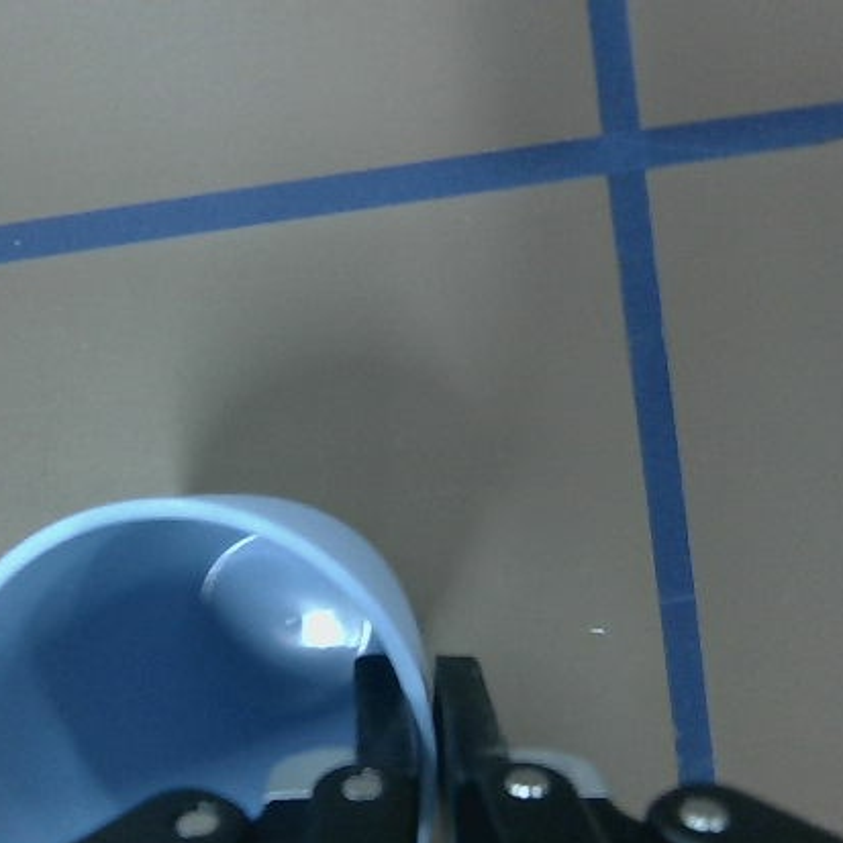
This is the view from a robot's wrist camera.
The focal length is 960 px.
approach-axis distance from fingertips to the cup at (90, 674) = 4 cm
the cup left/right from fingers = 7 cm to the left
